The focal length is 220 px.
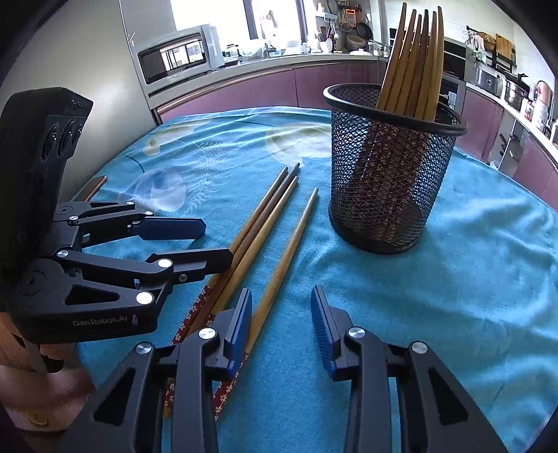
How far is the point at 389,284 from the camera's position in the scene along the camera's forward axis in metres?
0.13

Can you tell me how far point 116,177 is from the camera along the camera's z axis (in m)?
0.30

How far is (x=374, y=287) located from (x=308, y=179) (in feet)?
0.41

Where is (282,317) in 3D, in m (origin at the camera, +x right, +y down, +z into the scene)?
(0.001, 0.046, 0.125)

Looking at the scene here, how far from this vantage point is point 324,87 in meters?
1.12

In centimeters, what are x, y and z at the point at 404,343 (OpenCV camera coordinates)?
(7.2, 6.0, 10.0)

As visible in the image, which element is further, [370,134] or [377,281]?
[377,281]

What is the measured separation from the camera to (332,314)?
9.1 cm

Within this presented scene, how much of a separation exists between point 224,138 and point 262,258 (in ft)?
0.79

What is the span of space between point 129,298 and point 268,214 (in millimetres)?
129

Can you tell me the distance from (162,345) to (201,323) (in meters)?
0.04

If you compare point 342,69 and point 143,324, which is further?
point 342,69

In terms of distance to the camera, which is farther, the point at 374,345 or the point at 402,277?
the point at 402,277

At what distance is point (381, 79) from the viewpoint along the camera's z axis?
1.53 m

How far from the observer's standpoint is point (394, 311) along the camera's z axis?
11.4cm

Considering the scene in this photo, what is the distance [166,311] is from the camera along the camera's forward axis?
0.14 meters

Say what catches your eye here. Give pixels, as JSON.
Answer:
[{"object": "black mesh holder", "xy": [387, 181]}, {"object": "microwave", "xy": [174, 56]}]

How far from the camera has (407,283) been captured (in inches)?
4.89
